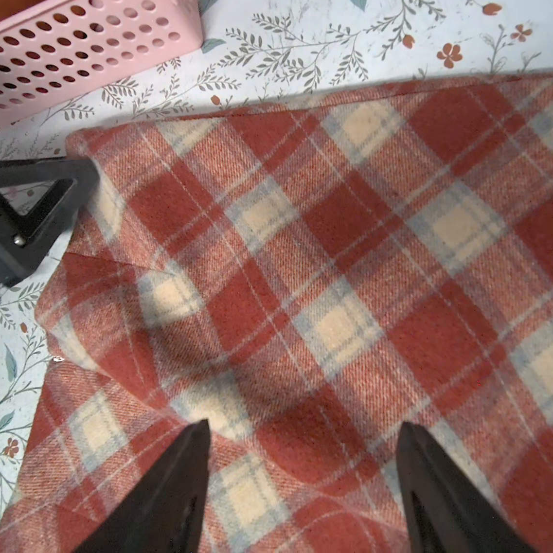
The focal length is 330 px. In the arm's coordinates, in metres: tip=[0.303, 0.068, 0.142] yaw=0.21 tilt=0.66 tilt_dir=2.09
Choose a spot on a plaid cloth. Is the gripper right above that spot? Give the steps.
Plaid cloth: at (423, 252)
Where the gripper would land: (356, 372)
Offset right in the image ≈ 0.045 m
Offset up in the image ≈ 0.074 m
Image right, in the arm's axes = (cos(yaw), sin(yaw)) = (cos(0.21), sin(0.21)) = (0.978, 0.208)
Image up, in the arm's axes = (-sin(yaw), cos(yaw)) = (-0.208, 0.978)
Move = offset right * image right + offset up * image up = 0.045 * (0.978, 0.208) + 0.074 * (-0.208, 0.978) = (0.029, 0.082) m
Goal = tip + move = (0.303, 0.068) + (0.029, 0.082) = (0.332, 0.150) m
Length of the move = sqrt(0.029^2 + 0.082^2) = 0.087 m
Lined up (within 0.02 m)? 0.087 >= 0.02, so no
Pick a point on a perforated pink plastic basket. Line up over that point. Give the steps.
Perforated pink plastic basket: at (122, 23)
Where the gripper would land: (356, 372)
Offset right in the image ≈ -0.160 m
Offset up in the image ≈ 0.227 m
Image right, in the arm's axes = (cos(yaw), sin(yaw)) = (cos(0.21), sin(0.21)) = (0.978, 0.208)
Image up, in the arm's axes = (-sin(yaw), cos(yaw)) = (-0.208, 0.978)
Move = offset right * image right + offset up * image up = -0.160 * (0.978, 0.208) + 0.227 * (-0.208, 0.978) = (-0.204, 0.189) m
Goal = tip + move = (0.303, 0.068) + (-0.204, 0.189) = (0.099, 0.257) m
Length of the move = sqrt((-0.204)^2 + 0.189^2) = 0.278 m
Lined up before the move (within 0.02 m)? 0.278 >= 0.02, so no
